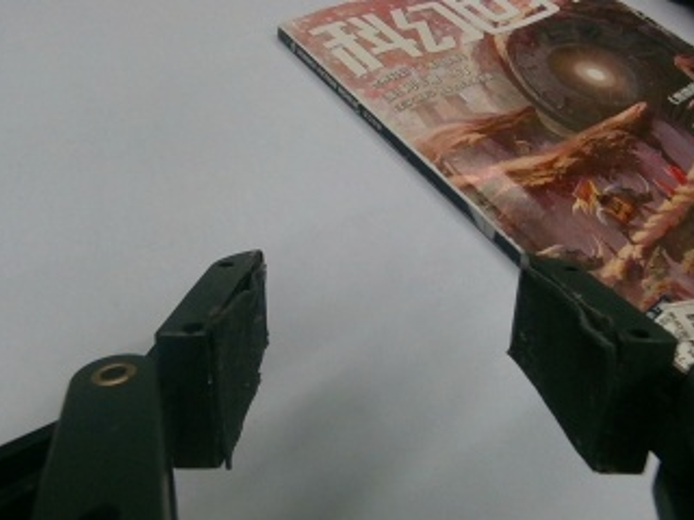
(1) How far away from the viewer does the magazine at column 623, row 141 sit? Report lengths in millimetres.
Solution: 202 millimetres
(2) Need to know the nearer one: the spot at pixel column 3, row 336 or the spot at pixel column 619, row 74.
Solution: The spot at pixel column 3, row 336
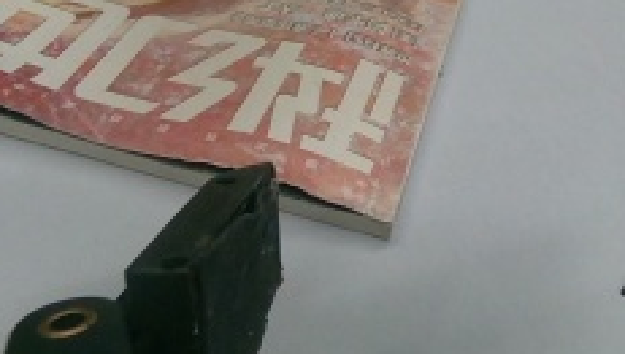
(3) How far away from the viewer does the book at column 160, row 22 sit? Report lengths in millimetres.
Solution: 187 millimetres
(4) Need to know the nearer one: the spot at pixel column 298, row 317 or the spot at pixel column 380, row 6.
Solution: The spot at pixel column 298, row 317
